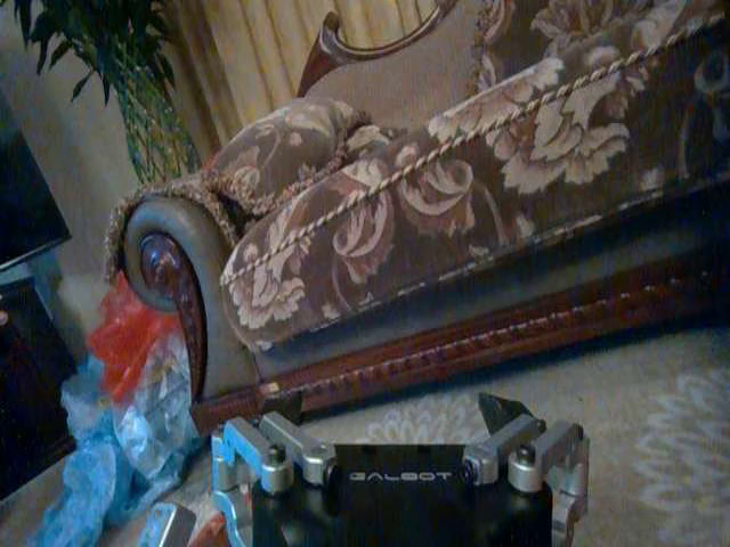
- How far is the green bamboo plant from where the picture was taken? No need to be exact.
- ~172 cm
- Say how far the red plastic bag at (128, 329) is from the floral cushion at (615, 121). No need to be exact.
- ~131 cm
